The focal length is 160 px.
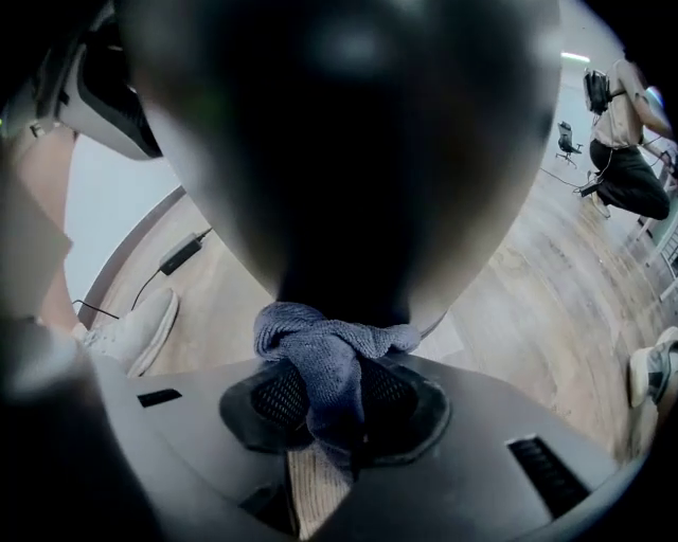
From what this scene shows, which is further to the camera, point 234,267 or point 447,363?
point 234,267

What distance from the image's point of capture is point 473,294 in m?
0.15

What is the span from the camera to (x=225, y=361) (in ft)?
0.49

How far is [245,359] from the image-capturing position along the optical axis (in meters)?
0.15

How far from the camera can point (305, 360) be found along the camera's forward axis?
0.232 ft

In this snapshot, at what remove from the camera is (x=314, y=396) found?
0.237 feet

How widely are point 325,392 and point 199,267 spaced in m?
0.35

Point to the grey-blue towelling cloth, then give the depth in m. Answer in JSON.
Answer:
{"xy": [328, 356], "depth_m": 0.071}

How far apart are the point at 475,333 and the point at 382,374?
135 mm

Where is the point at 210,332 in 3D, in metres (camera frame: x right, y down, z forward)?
(-0.170, 0.087, 0.175)

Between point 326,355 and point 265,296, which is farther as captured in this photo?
point 265,296

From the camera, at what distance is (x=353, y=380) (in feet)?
0.26

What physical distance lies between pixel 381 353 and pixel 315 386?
4.0 cm

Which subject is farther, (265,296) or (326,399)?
(265,296)

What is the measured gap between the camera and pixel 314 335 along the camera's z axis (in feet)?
0.24

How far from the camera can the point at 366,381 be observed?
7.9 cm

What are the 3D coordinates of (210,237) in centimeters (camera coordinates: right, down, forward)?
(-31.9, -7.8, 34.0)
